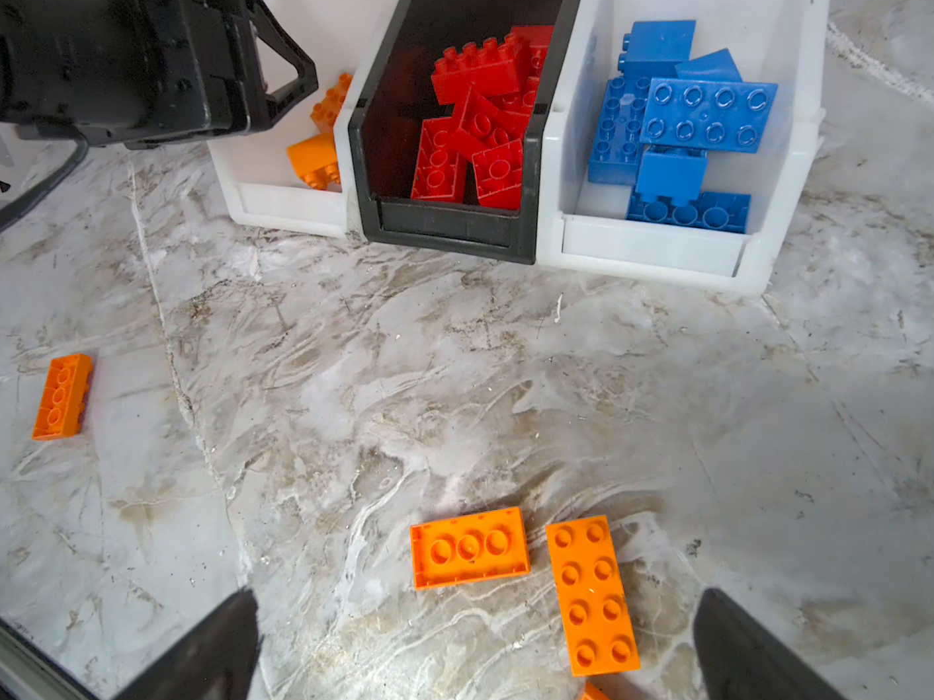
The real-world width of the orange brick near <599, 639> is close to 3.1 centimetres.
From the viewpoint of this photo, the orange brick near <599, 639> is 20.8 centimetres away.
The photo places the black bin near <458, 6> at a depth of 31.7 centimetres.
